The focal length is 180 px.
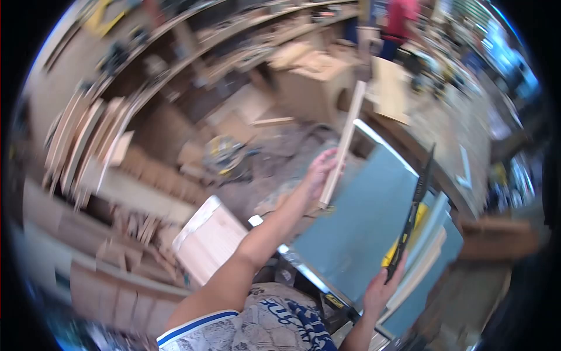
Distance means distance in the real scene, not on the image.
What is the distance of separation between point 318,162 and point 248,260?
302 mm

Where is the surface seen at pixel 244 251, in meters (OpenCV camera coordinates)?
(-0.086, 0.153, 0.379)

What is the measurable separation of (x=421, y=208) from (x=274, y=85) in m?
1.560

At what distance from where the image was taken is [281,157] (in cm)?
168.2

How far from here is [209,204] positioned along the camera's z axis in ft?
3.785

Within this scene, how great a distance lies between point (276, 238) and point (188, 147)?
4.036 ft

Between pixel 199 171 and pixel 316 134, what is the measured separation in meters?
1.176

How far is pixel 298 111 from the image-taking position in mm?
1602

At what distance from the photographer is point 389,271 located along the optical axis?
310 millimetres

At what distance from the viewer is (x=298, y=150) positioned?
1688 millimetres

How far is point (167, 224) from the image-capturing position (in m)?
1.294

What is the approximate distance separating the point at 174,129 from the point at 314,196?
1168 mm

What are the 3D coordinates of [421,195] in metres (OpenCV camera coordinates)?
(0.313, 0.025, 0.313)

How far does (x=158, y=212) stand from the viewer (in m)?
1.122

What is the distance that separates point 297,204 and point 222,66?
122.2cm

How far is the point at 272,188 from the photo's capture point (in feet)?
5.427

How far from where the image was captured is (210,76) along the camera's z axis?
106.8 cm

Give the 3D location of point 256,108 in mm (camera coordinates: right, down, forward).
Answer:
(-273, -780, 1743)
